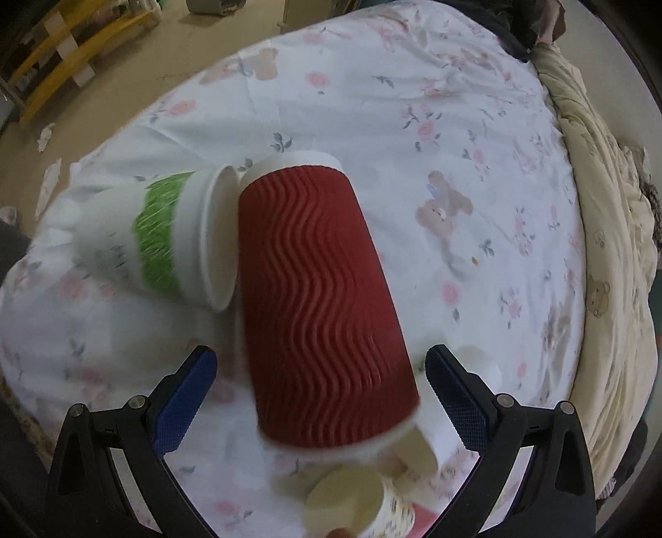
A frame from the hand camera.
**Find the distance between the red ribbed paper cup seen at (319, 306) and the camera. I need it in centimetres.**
9.1 cm

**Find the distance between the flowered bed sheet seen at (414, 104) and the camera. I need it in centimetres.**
18.0 cm

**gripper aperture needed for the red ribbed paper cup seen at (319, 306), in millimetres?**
63 mm

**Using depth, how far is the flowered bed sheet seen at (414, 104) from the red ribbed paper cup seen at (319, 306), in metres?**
0.206 m

